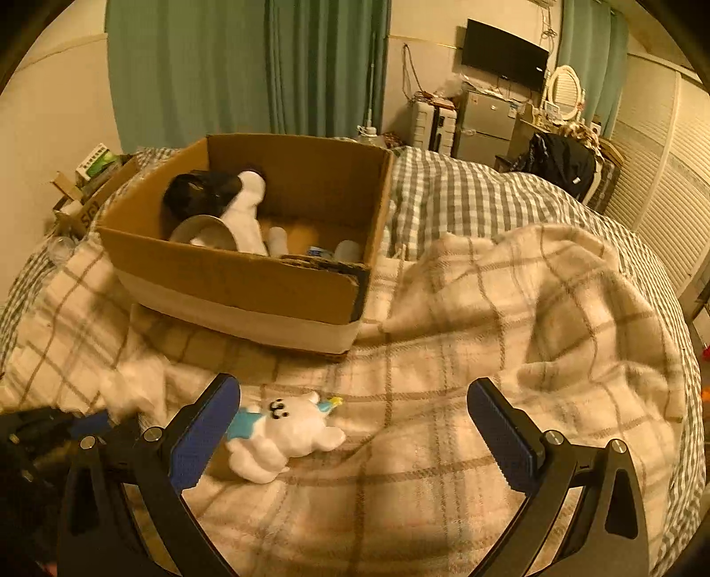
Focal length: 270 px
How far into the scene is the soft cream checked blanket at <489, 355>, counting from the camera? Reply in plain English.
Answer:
The camera sees the soft cream checked blanket at <489, 355> at a depth of 0.190 m.
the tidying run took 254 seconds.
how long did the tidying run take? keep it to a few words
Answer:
254 seconds
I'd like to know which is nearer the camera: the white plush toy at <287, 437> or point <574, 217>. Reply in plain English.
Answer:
For the white plush toy at <287, 437> versus point <574, 217>, closer to the camera is the white plush toy at <287, 437>.
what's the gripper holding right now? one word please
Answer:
nothing
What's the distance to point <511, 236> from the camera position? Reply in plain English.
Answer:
In camera coordinates, point <511, 236> has a depth of 0.240 m.
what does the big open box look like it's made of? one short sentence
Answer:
it looks like it's made of brown cardboard.
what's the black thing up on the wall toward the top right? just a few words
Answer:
a flat-screen tv
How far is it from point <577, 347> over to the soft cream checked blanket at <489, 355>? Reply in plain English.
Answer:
The 3D distance between point <577, 347> and the soft cream checked blanket at <489, 355> comes to 0.079 m.
